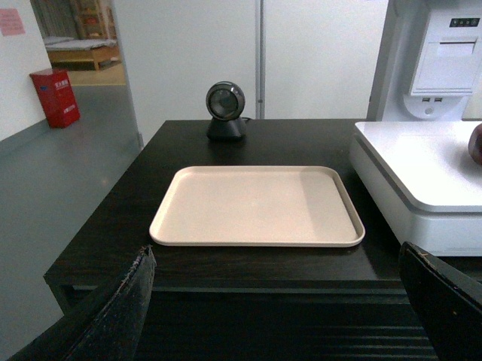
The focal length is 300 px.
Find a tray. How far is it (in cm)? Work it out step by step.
Location: (213, 206)
Edge pixels: (161, 205), (353, 207)
Apparent span = sqrt((353 - 161)^2 + (207 - 205)^2) = 192 px
Real span: about 30.4 cm
Distance from the camera = focal length * real span / apparent span = 300 * 30.4 / 192 = 47.5 cm
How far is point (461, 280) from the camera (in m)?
0.078
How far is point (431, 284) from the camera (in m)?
0.084
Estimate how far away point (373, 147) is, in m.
0.472
